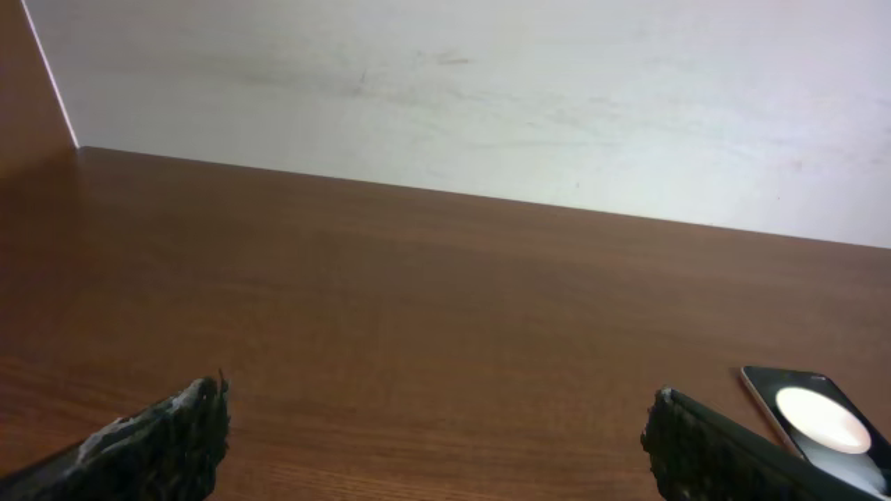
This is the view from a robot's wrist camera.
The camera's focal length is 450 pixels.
I need the approach-axis distance from the fingertips to the phone.
[1] 15.6 centimeters
[2] 8.0 centimeters
[3] 4.1 centimeters
=> [1]
the move, not forward, that aims the claw at the phone?
[1] left 26.8 centimeters, down 18.0 centimeters
[2] left 26.8 centimeters, up 18.0 centimeters
[3] right 26.8 centimeters, up 18.0 centimeters
[4] right 26.8 centimeters, down 18.0 centimeters
=> [4]
